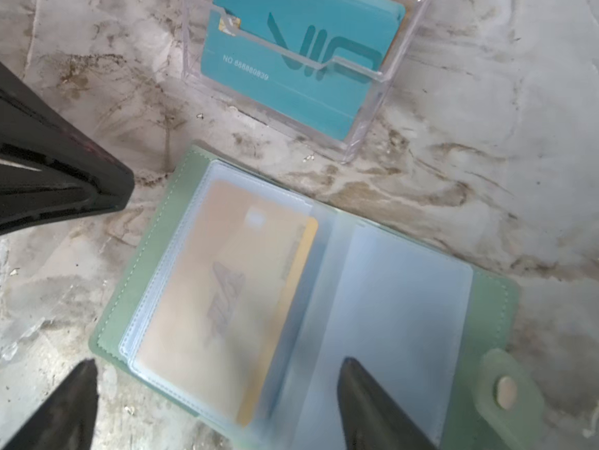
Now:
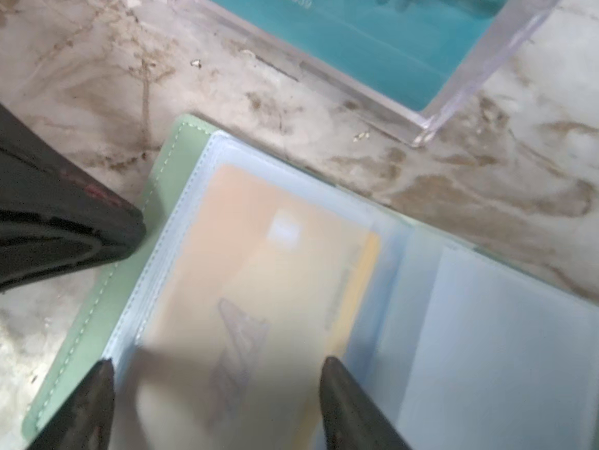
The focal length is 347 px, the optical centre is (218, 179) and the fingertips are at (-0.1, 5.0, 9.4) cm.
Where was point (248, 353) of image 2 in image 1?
[232, 295]
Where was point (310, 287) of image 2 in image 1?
[272, 253]
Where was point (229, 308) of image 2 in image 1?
[220, 268]
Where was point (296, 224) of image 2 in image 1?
[262, 214]
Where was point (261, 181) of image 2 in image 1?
[239, 188]
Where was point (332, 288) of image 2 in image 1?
[283, 252]
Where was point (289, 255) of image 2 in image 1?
[258, 233]
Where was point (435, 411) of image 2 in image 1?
[351, 328]
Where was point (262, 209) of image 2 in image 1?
[240, 206]
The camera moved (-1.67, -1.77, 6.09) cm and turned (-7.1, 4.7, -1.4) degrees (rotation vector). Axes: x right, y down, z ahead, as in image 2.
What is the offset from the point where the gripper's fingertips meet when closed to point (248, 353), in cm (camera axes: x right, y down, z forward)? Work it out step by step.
Same point in image 1: (232, 295)
Lens distortion: small
Without the rotation = (232, 295) rotated by (7.1, -4.7, 1.4) degrees = (201, 249)
Parallax in y = 249 − 353 = -104 px
Pixels from centre = 249 − 179 = 70 px
Depth = (focal length × move down − pixels from centre × move ahead) ÷ parallax = (347 × (-1.77) − 70 × 6.09) ÷ (-104) = (-614.19 − 426.3) ÷ (-104) = -1040.49 ÷ (-104) = 10.0 cm
Right of the camera ≈ 0.9 cm
Down from the camera ≈ 4.7 cm
From the fingertips = (right, down, depth) − fingertips = (0.9, 4.7, 10.0) − (-0.1, 5.0, 9.4) = (1.0, -0.3, 0.6) cm
Is that point where the fingertips would close? maybe
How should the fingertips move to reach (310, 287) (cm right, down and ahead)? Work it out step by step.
Same point in image 1: (272, 253)
Lens distortion: small
Without the rotation = (272, 253) rotated by (7.1, -4.7, 1.4) degrees = (241, 209)
Parallax in y = 209 − 287 = -78 px
Pixels from centre = 209 − 179 = 30 px
Depth = (focal length × move down − pixels from centre × move ahead) ÷ parallax = (347 × (-1.77) − 30 × 6.09) ÷ (-78) = (-614.19 − 182.7) ÷ (-78) = -796.89 ÷ (-78) = 10.2 cm
Right of the camera ≈ 2.7 cm
Down from the camera ≈ 3.0 cm
From the fingertips = (right, down, depth) − fingertips = (2.7, 3.0, 10.2) − (-0.1, 5.0, 9.4) = (2.8, -2.0, 0.8) cm
Is that point where the fingertips would close? no
